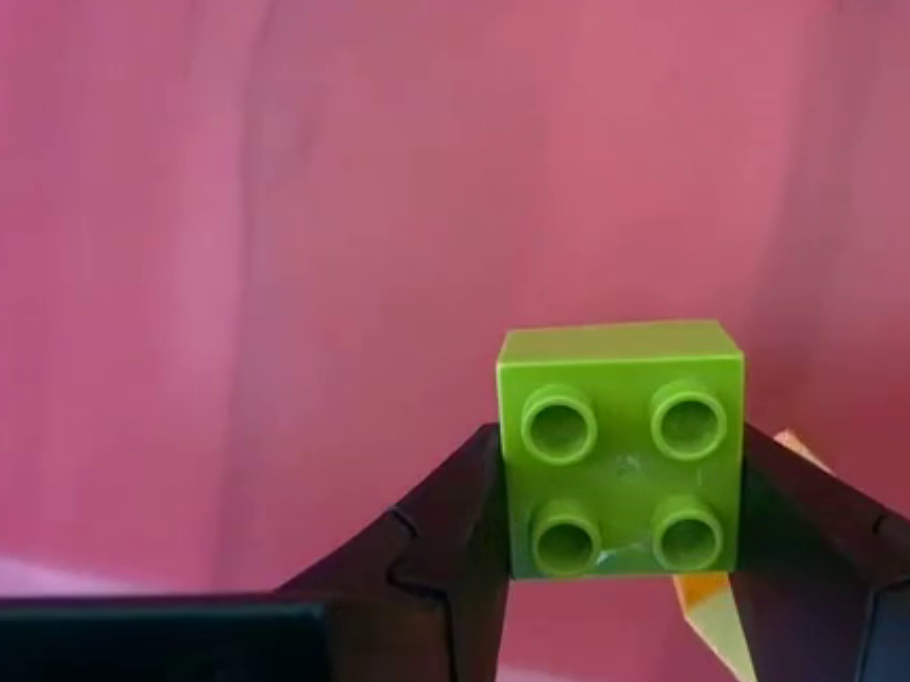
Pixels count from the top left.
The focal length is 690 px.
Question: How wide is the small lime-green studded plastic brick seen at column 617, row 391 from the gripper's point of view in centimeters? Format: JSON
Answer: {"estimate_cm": 3.1}

